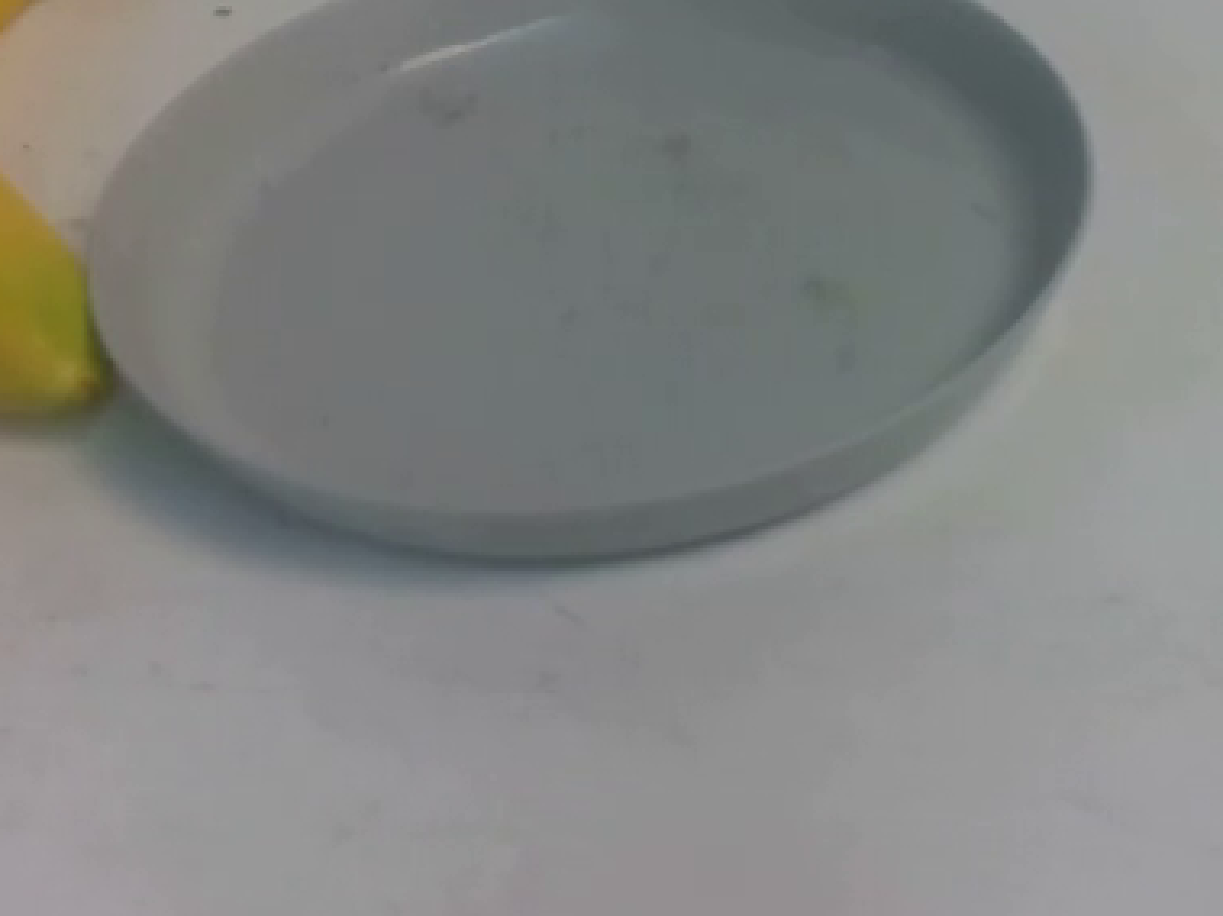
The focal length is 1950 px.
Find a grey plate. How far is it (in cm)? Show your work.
Pixel: (595, 246)
Opposite edges: (105, 339), (1089, 155)
Size in the image = sqrt((1089 - 105)^2 + (339 - 155)^2) = 1001 px
Real size ≈ 19.3 cm
Distance = focal length * real size / size in the image = 1950 * 19.3 / 1001 = 37.6 cm
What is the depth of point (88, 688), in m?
0.316
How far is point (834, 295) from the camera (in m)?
0.381
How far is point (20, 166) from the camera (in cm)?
43.0
